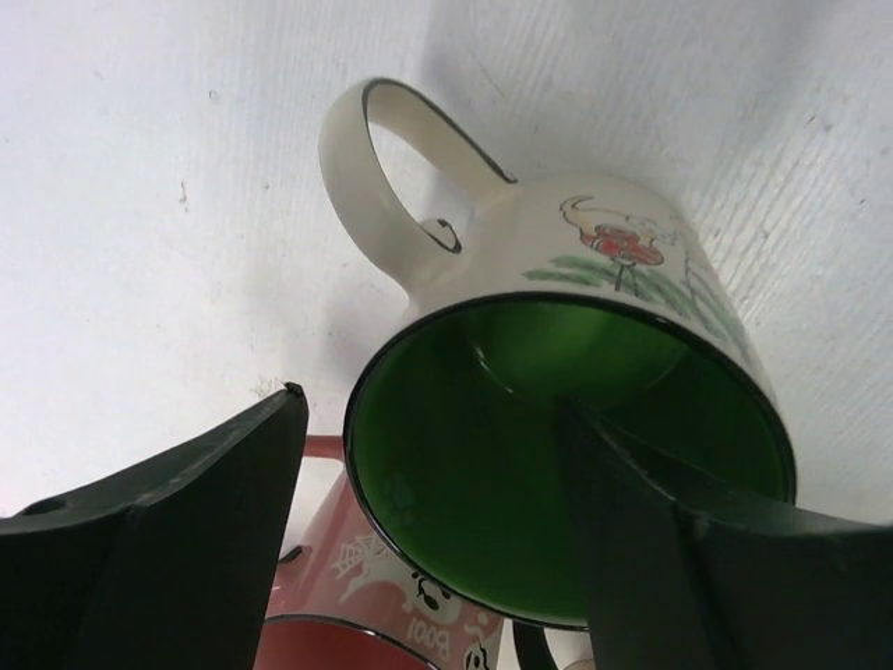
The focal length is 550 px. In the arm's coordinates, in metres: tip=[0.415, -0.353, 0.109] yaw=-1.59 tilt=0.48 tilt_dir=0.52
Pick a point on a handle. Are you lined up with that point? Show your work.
Handle: pixel (410, 250)
Spot straight below the gripper: (491, 287)
Gap right in the image ≈ -0.001 m
Gap up in the image ≈ 0.045 m
Image right, in the arm's axes = (cos(yaw), sin(yaw)) = (cos(-1.59), sin(-1.59)) = (-0.019, -1.000)
Image up, in the arm's axes = (-sin(yaw), cos(yaw)) = (1.000, -0.019)
Move = gap right * image right + gap up * image up = -0.001 * (-0.019, -1.000) + 0.045 * (1.000, -0.019) = (0.045, 0.000) m
New position = tip + move = (0.415, -0.353) + (0.045, 0.000) = (0.460, -0.353) m
Length of the move = sqrt(0.045^2 + 0.000^2) = 0.045 m
Lined up (within 0.02 m)? 0.045 >= 0.02, so no
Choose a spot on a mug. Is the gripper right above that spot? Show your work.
Mug: pixel (578, 289)
Spot straight below the gripper: (491, 287)
Gap right in the image ≈ 0.037 m
Gap up in the image ≈ 0.045 m
Image right, in the arm's axes = (cos(yaw), sin(yaw)) = (cos(-1.59), sin(-1.59)) = (-0.019, -1.000)
Image up, in the arm's axes = (-sin(yaw), cos(yaw)) = (1.000, -0.019)
Move = gap right * image right + gap up * image up = 0.037 * (-0.019, -1.000) + 0.045 * (1.000, -0.019) = (0.044, -0.038) m
New position = tip + move = (0.415, -0.353) + (0.044, -0.038) = (0.459, -0.391) m
Length of the move = sqrt(0.044^2 + (-0.038)^2) = 0.058 m
Lined up (within 0.02 m)? 0.058 >= 0.02, so no
